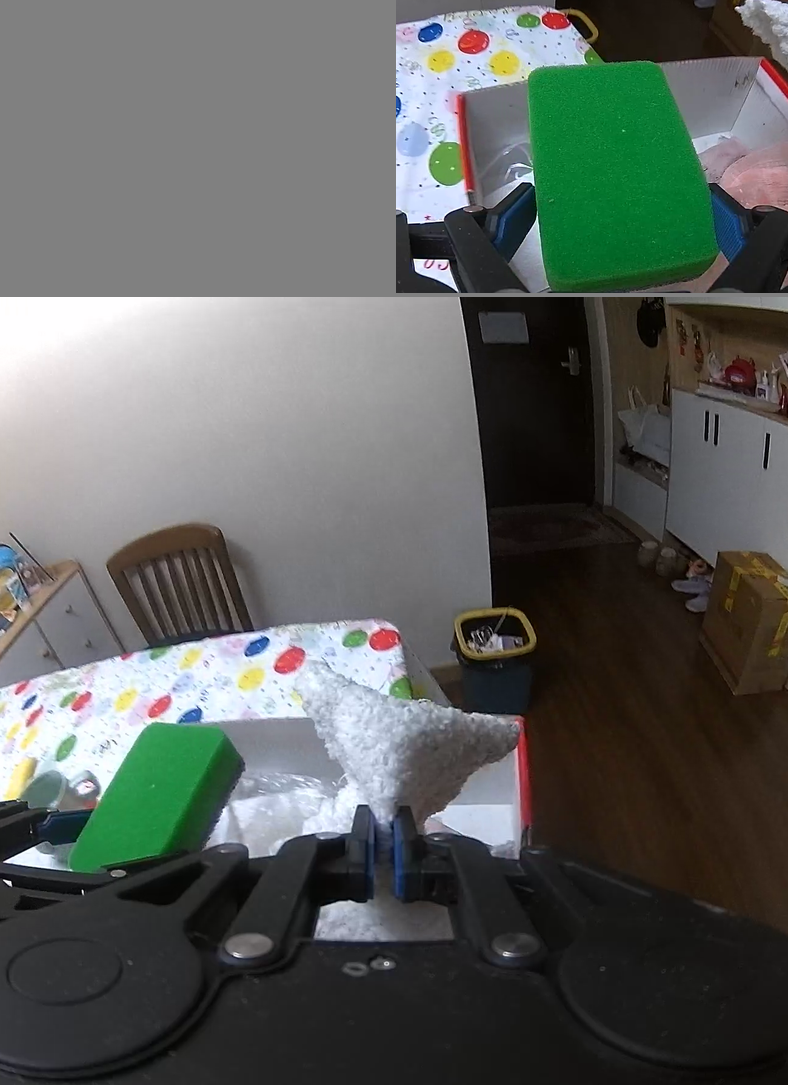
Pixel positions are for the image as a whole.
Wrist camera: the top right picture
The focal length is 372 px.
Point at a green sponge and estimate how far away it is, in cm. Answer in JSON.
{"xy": [618, 172], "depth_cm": 12.9}
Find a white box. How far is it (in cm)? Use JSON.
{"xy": [726, 88], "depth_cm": 34.4}
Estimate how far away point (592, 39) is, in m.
1.250
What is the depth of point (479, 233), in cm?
8.2
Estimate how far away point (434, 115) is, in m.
0.356
